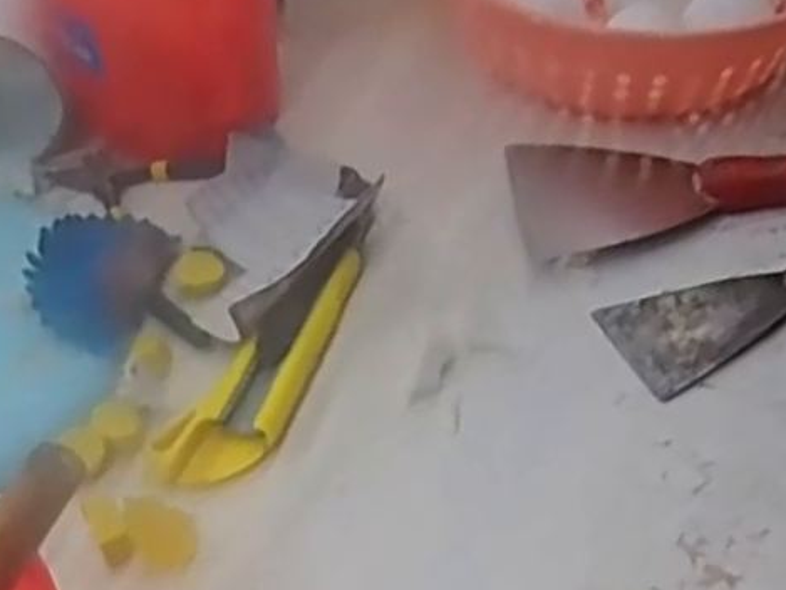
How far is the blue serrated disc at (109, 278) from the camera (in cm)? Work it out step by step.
Endpoints: (129, 216), (68, 343)
Actual size ≈ 6.3 cm
Apparent size = sqrt((129 - 68)^2 + (343 - 216)^2) = 141 px
Focal length ≈ 1110 px
Depth = focal length * actual size / apparent size = 1110 * 6.3 / 141 = 49.6 cm
